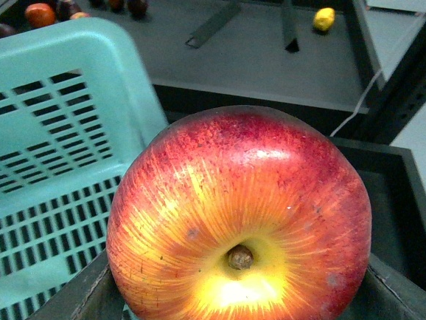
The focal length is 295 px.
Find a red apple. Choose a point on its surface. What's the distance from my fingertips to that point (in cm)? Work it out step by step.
Where the fingertips would meet: pixel (233, 247), depth ~ 10.0 cm
Red apple: pixel (240, 230), depth ~ 6.7 cm
Ahead = object depth - fingertip depth = 6.7 - 10.0 = -3.3 cm
Right of the fingertips ~ -0.1 cm
Down from the fingertips ~ -1.1 cm
Total distance = sqrt(ahead**2 + right**2 + down**2) = sqrt((-3.3)**2 + (-0.1)**2 + (-1.1)**2) = 3.5 cm
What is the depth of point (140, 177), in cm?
6.9
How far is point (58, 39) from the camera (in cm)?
24.0
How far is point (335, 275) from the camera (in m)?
0.070
